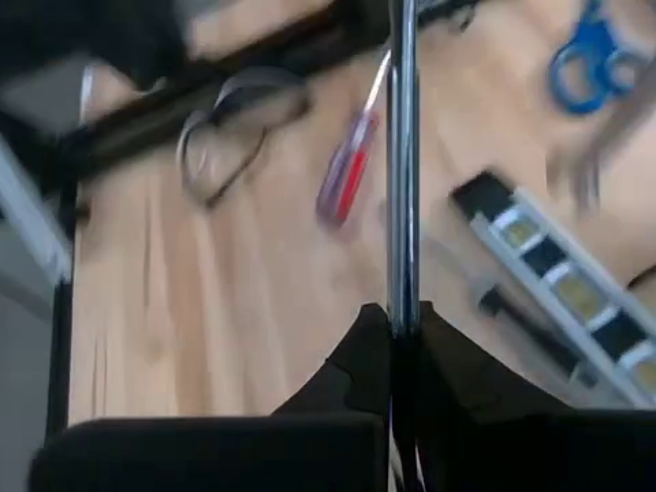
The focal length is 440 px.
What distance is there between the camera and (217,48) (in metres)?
0.51

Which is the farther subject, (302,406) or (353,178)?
(353,178)

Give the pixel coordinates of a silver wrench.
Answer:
(402, 163)

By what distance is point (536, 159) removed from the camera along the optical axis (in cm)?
32.7

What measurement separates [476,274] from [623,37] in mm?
242

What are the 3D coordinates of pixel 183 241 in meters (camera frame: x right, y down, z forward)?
(-0.128, -0.004, 0.405)

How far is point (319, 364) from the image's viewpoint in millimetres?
313

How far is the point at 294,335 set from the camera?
329mm

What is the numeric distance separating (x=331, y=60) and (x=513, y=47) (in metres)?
0.17

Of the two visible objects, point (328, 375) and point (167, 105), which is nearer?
point (328, 375)

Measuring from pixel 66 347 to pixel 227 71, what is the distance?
285 millimetres

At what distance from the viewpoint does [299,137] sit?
1.354 feet

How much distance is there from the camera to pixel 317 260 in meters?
0.35

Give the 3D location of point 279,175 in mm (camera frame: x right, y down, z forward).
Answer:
(-43, -63, 401)

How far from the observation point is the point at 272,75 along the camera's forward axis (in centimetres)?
42.3

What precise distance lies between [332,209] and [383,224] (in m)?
0.04

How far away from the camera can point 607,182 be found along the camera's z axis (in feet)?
0.99

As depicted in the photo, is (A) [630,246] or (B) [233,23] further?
(B) [233,23]
